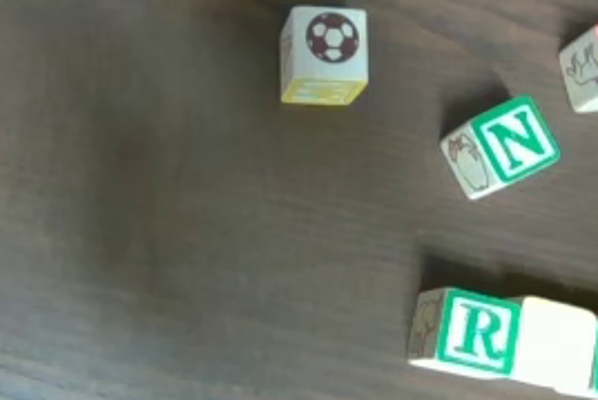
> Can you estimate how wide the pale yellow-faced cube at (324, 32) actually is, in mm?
about 33 mm
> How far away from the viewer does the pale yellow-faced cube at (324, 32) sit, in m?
about 0.283 m
